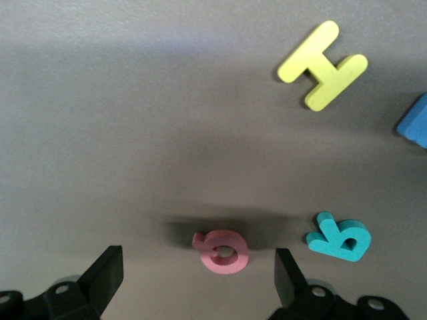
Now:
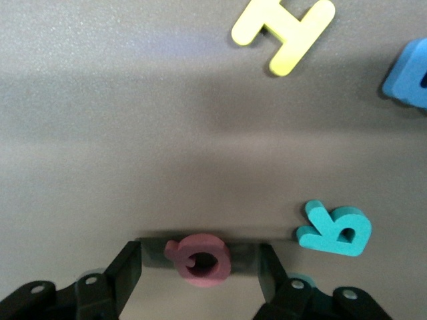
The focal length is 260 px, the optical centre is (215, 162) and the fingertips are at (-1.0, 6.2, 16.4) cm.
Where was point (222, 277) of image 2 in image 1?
[240, 267]
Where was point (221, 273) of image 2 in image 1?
[240, 264]
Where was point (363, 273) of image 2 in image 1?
[358, 275]
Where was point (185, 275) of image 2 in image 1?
[208, 262]
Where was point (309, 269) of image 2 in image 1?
[313, 267]
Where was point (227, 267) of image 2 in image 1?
[245, 259]
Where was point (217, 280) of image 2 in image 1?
[235, 269]
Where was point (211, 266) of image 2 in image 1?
[230, 256]
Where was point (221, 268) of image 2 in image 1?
[240, 260]
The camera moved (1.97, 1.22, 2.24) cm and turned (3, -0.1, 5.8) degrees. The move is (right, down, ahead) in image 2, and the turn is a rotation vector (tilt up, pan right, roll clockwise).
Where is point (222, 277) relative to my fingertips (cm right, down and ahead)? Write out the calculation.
Match in image 1: (240, 267)
Lens distortion: small
With the camera's turn undone = (240, 267) rotated by (-3, 0.1, -5.8) degrees = (252, 280)
Shift in x = 252 - 222 = 30 px
Pixels from centre = 252 - 215 = 37 px
Depth = (focal length · move right - pixels from centre · move ahead) / shift = (260 · 1.97 - 37 · 2.24) / 30 = (512.2 - 82.88) / 30 = 429.32 / 30 = 14.3 cm
Right of the camera = (x - centre x) · depth / focal length = (222 - 215) · 14.3 / 260 = 0.4 cm
Down from the camera = (y - centre y) · depth / focal length = (277 - 162) · 14.3 / 260 = 6.3 cm
From the fingertips = (right, down, depth) - fingertips = (0.4, 6.3, 14.3) - (-1.0, 6.2, 16.4) = (1.4, 0.1, -2.1) cm
Between the fingers? yes
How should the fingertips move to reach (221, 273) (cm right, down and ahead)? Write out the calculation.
Match in image 1: (240, 264)
Lens distortion: small
With the camera's turn undone = (240, 264) rotated by (-3, 0.1, -5.8) degrees = (252, 277)
Shift in x = 252 - 221 = 31 px
Pixels from centre = 252 - 215 = 37 px
Depth = (focal length · move right - pixels from centre · move ahead) / shift = (260 · 1.97 - 37 · 2.24) / 31 = (512.2 - 82.88) / 31 = 429.32 / 31 = 13.8 cm
Right of the camera = (x - centre x) · depth / focal length = (221 - 215) · 13.8 / 260 = 0.3 cm
Down from the camera = (y - centre y) · depth / focal length = (273 - 162) · 13.8 / 260 = 5.9 cm
From the fingertips = (right, down, depth) - fingertips = (0.3, 5.9, 13.8) - (-1.0, 6.2, 16.4) = (1.3, -0.3, -2.6) cm
Between the fingers? maybe
